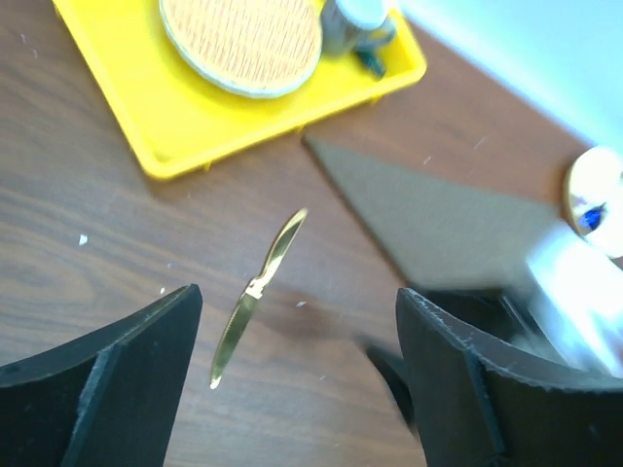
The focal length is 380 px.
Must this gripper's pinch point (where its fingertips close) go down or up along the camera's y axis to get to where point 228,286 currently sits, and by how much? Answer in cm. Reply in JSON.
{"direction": "down", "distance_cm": 2.9}

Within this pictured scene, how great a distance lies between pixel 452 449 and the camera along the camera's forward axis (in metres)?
0.094

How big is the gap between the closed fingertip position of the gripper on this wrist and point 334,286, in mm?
314

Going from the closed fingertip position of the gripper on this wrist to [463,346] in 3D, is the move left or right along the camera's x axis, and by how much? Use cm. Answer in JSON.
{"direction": "right", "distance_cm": 4.3}

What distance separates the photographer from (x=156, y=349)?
11.2cm

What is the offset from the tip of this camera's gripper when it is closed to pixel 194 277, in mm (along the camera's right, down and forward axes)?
(-121, 18, 246)

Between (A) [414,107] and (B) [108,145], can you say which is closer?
(B) [108,145]

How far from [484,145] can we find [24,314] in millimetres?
629

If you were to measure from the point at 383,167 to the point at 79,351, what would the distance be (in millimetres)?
467

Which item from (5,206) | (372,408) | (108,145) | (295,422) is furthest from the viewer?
(372,408)

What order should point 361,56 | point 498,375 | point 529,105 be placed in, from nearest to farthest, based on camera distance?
point 498,375, point 361,56, point 529,105

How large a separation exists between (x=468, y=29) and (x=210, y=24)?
17.02 inches

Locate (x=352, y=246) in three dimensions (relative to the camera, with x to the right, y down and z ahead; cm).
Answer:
(4.4, 1.3, 47.8)

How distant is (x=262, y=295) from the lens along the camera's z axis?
421 millimetres

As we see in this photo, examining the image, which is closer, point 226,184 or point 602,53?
point 226,184

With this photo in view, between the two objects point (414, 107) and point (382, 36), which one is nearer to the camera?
point (382, 36)

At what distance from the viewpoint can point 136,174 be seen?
38.6 centimetres

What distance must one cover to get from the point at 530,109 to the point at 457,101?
0.175m

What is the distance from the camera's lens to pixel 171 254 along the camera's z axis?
0.389 meters

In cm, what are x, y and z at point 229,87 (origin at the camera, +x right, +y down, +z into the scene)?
(-9.2, -15.6, 39.4)

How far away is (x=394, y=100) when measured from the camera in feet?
1.775

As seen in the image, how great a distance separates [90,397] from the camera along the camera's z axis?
0.258 ft

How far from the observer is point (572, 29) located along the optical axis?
0.572 m

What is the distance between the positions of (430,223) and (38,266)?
1.502ft

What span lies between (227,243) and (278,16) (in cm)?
27.0

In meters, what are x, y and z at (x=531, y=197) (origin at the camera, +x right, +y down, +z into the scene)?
(0.358, -0.065, 0.631)

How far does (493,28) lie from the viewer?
60.1cm
